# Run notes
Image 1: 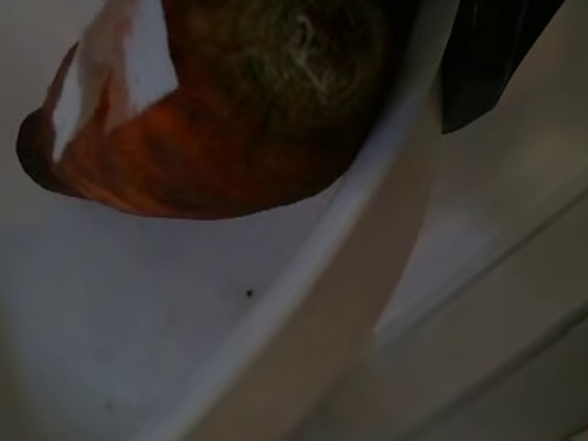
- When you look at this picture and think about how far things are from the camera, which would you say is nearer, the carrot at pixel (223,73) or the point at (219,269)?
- The carrot at pixel (223,73)
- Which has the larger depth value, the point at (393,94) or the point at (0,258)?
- The point at (0,258)
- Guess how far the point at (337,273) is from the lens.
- About 6.3cm
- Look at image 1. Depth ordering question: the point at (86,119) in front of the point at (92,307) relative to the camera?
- Yes
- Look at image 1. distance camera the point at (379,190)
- About 6.4cm
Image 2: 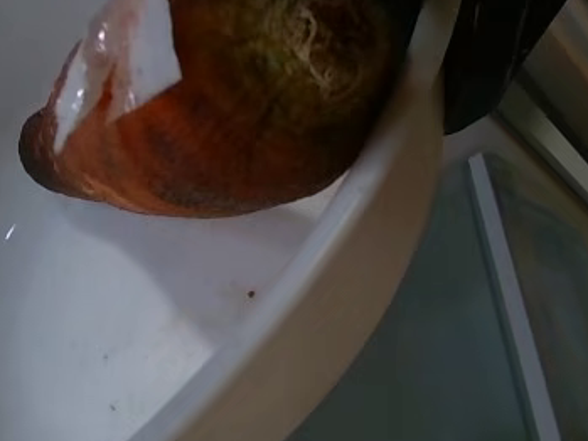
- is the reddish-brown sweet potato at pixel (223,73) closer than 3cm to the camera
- No
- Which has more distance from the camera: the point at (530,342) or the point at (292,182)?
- The point at (530,342)
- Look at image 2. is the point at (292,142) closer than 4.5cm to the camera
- No
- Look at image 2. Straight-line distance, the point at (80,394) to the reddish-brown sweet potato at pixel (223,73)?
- About 9.4cm
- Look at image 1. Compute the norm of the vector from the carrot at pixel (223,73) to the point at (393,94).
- About 1.7cm
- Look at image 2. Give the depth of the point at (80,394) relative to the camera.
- About 13.7cm
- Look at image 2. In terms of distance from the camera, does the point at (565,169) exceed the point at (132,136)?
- Yes
